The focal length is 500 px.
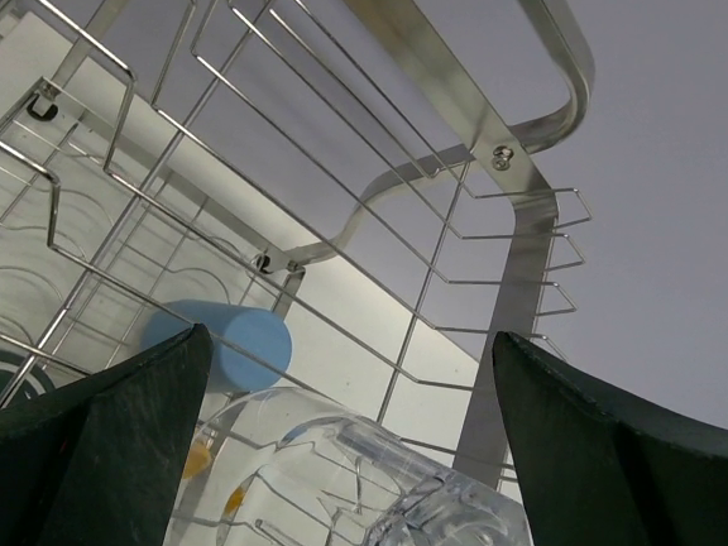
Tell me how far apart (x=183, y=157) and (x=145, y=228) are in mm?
98

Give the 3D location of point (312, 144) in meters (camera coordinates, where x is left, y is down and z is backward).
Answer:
(0.049, -0.124, -0.479)

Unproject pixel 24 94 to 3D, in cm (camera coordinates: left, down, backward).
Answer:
(29.3, -15.4, -42.8)

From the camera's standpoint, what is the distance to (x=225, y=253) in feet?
1.674

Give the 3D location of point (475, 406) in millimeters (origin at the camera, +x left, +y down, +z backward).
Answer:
(-59, 70, -259)

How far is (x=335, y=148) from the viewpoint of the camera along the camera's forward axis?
47.4 centimetres

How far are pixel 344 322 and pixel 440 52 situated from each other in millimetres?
456

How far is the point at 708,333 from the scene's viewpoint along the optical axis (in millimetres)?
533

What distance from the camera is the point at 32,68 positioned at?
43.6cm

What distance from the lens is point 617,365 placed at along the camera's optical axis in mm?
683

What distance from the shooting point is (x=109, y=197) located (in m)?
0.455

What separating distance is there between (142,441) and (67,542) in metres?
0.026

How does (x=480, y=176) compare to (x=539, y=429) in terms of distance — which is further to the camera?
(x=480, y=176)

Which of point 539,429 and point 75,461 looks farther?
point 539,429

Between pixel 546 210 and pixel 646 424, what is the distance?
0.238m

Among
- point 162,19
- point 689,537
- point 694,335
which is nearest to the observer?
point 689,537

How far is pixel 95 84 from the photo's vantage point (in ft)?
1.509

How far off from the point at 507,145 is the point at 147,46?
0.339 meters

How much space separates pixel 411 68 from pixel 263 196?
1.175 ft

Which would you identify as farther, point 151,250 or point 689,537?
point 151,250

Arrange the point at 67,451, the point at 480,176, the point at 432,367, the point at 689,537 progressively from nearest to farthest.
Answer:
1. the point at 689,537
2. the point at 67,451
3. the point at 480,176
4. the point at 432,367

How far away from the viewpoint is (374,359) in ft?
2.259

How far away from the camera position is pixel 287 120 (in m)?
0.462
